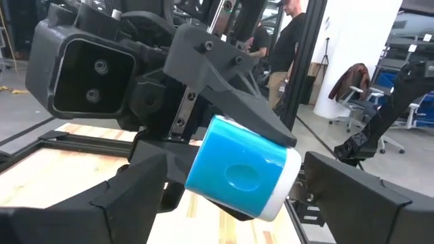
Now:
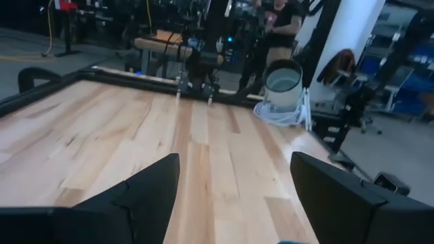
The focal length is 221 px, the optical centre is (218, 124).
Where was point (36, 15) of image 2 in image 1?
hidden
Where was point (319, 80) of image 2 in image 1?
[330, 97]
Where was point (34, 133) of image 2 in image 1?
out of view
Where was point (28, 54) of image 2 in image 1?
hidden
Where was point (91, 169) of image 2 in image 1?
out of view
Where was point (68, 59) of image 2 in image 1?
hidden
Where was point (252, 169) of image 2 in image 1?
out of view
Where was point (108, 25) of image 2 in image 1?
hidden
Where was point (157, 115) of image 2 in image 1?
hidden
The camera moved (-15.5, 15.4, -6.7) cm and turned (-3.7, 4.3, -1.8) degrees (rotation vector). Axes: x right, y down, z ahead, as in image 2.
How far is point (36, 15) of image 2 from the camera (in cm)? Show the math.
Match in image 1: hidden, so can't triangulate
Estimated depth ≈ 416.3 cm
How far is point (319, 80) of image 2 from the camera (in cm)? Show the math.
Match in image 1: (330, 97)
Lens distortion: small
Without the rotation = (330, 97) rotated by (3.7, -4.3, 1.8) degrees = (312, 87)
Parallax in x = 312 − 319 = -7 px, too small to triangulate
Estimated depth ≈ 506.5 cm
